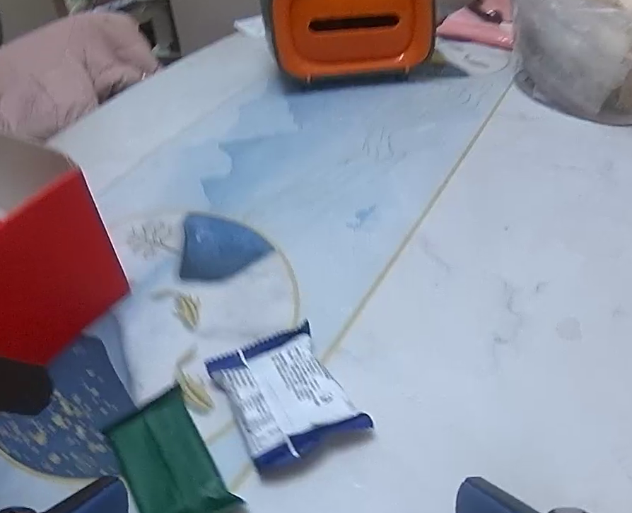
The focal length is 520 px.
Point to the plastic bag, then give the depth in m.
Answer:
(584, 33), 0.479 m

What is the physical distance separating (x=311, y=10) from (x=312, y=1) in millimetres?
10

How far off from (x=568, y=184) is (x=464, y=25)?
0.44 metres

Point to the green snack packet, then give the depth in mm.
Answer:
[171,471], 245 mm

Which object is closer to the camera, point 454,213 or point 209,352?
point 209,352

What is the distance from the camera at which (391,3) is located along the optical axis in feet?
1.77

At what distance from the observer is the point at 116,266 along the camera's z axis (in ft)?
1.13

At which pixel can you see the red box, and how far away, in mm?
(1,316), 278 mm

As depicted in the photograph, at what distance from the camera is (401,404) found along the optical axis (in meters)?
0.28

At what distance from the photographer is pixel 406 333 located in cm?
31.5

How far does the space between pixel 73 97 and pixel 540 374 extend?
100.2 cm

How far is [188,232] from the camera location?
1.348 ft

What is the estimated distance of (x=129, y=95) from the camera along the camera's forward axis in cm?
66.7

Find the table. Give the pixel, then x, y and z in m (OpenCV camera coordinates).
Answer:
[588,301], at (0.185, 0.023, 0.324)

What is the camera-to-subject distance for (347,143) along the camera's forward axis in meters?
0.50

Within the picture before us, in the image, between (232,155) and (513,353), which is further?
(232,155)

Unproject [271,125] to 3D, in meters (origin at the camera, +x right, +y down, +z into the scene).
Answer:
(-0.045, -0.138, 0.539)

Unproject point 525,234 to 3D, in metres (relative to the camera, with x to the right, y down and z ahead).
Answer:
(0.158, -0.022, 0.380)

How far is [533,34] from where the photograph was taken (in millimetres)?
532

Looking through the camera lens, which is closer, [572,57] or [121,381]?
[121,381]

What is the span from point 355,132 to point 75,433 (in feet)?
1.23
